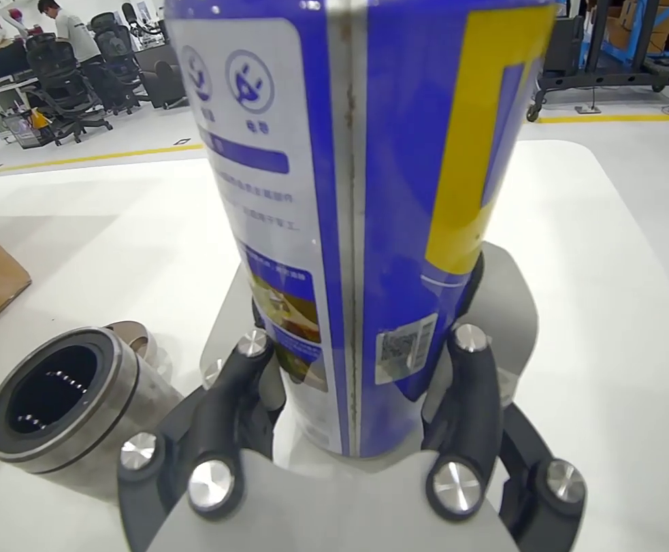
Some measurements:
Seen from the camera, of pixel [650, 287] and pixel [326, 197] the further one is pixel [650, 287].
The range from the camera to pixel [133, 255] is 0.301 m.
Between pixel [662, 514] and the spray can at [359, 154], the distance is 0.168 m.
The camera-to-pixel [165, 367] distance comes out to 0.206 m.
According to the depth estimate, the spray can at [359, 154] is 0.052 m from the camera.
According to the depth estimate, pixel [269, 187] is 0.060 m from the camera.
